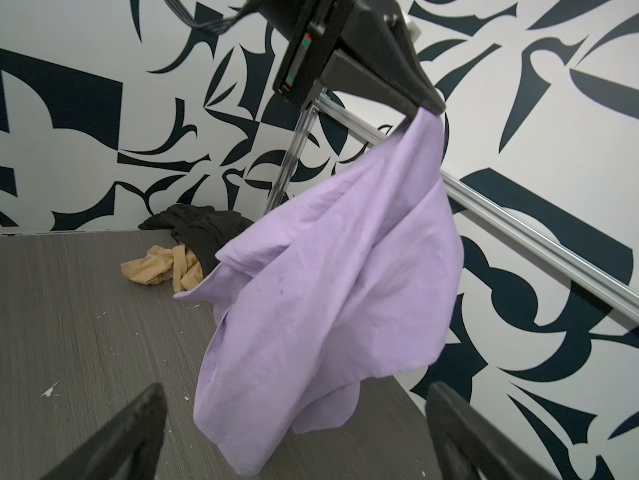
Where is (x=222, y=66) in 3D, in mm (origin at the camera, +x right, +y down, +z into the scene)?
(-229, -377, 611)

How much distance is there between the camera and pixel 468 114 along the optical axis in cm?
55.9

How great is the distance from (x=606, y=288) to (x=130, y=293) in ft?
2.618

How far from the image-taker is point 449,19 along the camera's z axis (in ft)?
1.873

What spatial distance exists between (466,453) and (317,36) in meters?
0.191

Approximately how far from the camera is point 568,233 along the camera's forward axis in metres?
0.478

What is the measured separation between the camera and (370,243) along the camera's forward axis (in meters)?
0.175

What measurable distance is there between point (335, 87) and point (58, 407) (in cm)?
49.7

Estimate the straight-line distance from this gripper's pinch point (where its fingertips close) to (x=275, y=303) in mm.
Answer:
105

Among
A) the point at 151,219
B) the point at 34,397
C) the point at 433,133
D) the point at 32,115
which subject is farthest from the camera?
the point at 151,219

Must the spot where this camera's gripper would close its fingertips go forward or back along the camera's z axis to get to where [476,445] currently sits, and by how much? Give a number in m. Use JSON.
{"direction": "back", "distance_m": 0.022}

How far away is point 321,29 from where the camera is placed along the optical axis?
15.7 centimetres

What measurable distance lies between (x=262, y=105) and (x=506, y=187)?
599mm

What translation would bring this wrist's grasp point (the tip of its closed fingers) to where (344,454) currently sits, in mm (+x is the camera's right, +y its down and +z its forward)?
(51, 300, 379)

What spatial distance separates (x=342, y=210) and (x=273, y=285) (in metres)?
0.073

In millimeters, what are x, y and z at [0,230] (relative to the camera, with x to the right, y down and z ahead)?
(-666, -19, 509)

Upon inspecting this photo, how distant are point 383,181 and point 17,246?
0.675 meters

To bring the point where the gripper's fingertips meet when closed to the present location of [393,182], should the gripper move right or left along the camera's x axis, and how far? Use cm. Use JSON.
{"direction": "right", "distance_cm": 5.4}

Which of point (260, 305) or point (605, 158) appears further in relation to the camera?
point (605, 158)

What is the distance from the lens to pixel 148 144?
1.983 ft

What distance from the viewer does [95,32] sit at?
1.468 feet

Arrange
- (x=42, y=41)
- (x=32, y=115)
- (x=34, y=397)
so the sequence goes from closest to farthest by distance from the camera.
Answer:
(x=34, y=397) → (x=42, y=41) → (x=32, y=115)

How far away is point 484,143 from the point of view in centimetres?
54.4

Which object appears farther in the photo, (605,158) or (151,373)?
(605,158)

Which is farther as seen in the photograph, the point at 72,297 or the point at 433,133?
the point at 72,297

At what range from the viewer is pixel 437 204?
19.3cm

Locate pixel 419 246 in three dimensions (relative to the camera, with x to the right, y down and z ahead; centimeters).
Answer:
(7.0, 0.5, 19.7)
